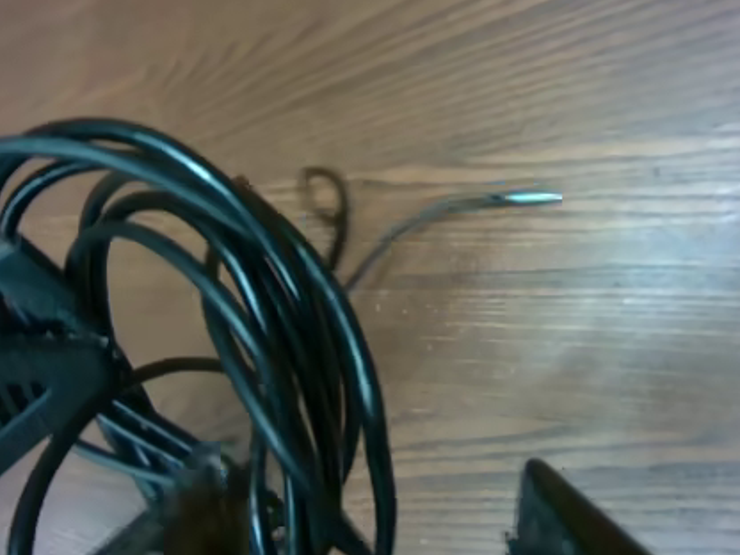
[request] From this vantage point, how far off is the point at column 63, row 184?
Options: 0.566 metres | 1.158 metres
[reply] 0.566 metres
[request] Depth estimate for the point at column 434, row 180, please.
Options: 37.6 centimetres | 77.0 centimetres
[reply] 37.6 centimetres
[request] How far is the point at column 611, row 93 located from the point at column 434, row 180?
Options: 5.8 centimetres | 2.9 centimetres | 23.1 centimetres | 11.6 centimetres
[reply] 11.6 centimetres
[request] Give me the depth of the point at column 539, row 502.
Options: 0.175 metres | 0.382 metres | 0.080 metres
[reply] 0.080 metres
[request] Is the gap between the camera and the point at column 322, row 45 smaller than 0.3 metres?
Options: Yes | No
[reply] No
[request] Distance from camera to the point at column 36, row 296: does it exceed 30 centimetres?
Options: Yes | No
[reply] No
